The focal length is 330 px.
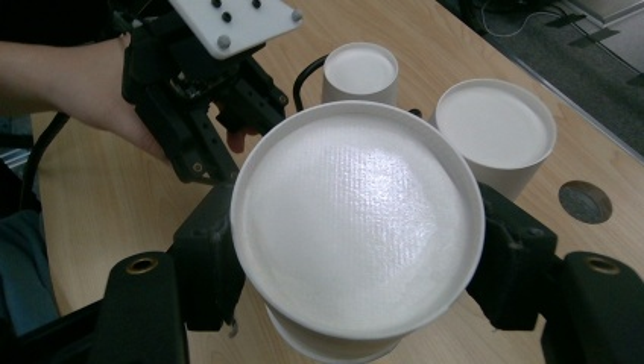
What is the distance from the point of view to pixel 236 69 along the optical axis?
8.21 inches

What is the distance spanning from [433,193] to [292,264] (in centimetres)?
3.8

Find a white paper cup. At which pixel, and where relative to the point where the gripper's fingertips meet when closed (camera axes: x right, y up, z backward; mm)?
[356,228], offset (-1, -4, 35)

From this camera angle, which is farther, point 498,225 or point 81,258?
point 81,258

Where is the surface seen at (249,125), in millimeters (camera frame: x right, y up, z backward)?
(-49, 39, -228)

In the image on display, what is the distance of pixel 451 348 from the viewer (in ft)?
0.922

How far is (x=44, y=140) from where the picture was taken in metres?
0.343

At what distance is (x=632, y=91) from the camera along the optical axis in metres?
1.204

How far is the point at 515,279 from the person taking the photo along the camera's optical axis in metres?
0.070

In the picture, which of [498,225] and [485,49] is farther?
[485,49]

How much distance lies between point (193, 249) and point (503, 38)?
1.640 meters

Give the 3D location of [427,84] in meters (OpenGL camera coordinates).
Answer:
(0.138, 0.127, -0.429)

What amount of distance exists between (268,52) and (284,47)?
0.083 feet

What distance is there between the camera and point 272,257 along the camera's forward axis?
0.075 metres

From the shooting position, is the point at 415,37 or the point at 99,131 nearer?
the point at 99,131

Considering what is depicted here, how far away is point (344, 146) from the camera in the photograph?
0.283 ft

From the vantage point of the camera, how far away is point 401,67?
0.447m

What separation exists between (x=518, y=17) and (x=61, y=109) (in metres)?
1.728
